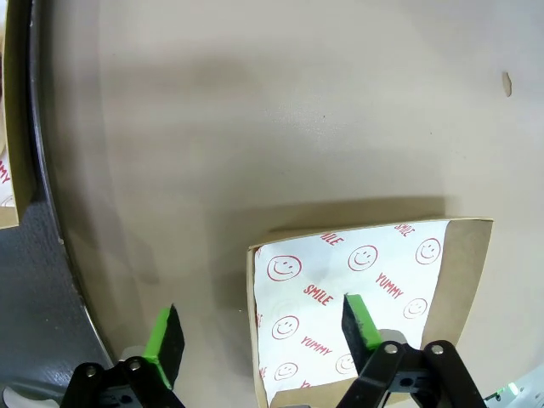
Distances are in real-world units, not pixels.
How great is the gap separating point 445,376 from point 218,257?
0.122 meters

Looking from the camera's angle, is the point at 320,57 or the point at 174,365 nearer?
the point at 174,365

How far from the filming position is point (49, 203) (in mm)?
113

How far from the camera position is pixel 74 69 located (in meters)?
0.121

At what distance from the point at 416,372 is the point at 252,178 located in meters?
0.111

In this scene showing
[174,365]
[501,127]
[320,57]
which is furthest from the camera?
[501,127]

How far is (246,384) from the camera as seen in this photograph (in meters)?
0.198

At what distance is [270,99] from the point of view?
0.138 metres

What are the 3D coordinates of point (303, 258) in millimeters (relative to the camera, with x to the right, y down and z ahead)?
(19, 26, 159)

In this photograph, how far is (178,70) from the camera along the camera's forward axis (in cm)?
12.8

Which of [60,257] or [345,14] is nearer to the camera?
[345,14]

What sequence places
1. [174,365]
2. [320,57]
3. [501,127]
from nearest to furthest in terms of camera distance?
[174,365]
[320,57]
[501,127]

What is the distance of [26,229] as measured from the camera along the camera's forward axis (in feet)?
0.455

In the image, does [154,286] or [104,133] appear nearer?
[104,133]

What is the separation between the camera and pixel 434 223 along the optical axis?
0.163 meters

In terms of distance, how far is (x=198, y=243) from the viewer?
0.158 m

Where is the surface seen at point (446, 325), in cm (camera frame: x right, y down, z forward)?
(12.4, 7.9, 17.7)

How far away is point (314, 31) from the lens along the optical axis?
129 mm

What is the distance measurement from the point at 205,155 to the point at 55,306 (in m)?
0.138

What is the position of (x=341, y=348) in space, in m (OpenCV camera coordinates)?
(0.051, 0.095, 0.192)

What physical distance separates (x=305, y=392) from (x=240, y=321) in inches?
3.15

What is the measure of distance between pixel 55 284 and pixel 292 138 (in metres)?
0.161

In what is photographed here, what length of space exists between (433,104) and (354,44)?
0.056 m
